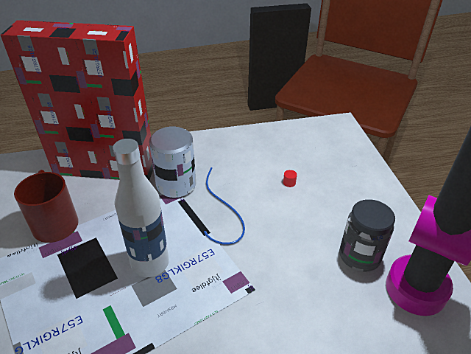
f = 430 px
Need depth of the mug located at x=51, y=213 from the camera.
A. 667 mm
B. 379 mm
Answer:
A
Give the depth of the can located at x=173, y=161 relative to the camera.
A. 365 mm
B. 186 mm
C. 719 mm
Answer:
C
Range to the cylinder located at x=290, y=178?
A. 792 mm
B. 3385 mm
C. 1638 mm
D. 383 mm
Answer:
A
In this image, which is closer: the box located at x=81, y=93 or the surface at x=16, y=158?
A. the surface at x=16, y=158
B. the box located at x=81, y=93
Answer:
B
